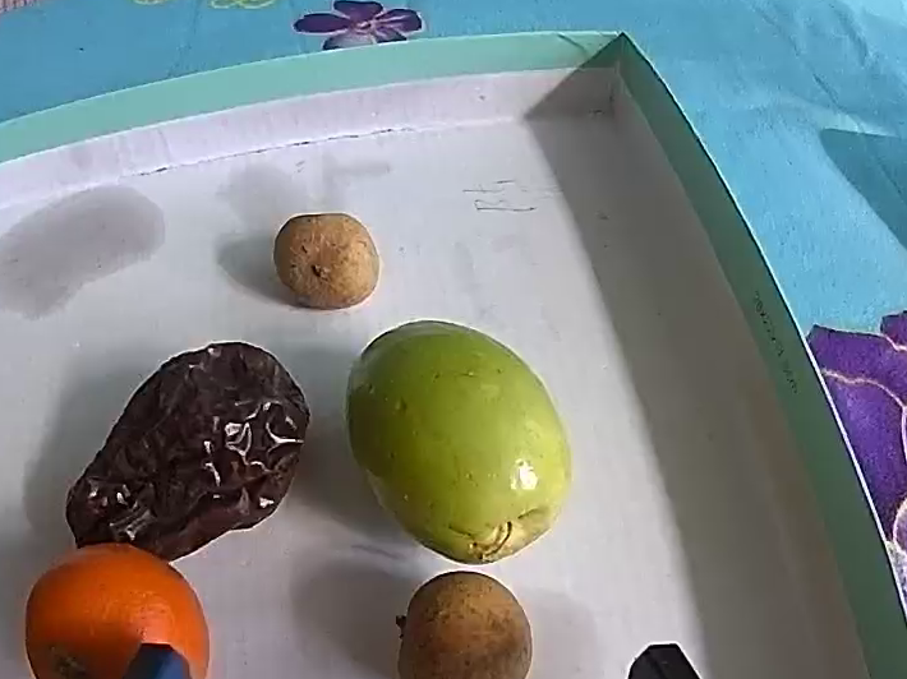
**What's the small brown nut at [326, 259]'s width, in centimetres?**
2.5 cm

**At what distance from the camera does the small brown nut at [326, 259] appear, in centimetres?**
18.0 cm

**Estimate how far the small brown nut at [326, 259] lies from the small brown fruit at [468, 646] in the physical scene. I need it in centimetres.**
9.7 cm

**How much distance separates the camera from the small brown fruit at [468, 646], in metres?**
0.130 m

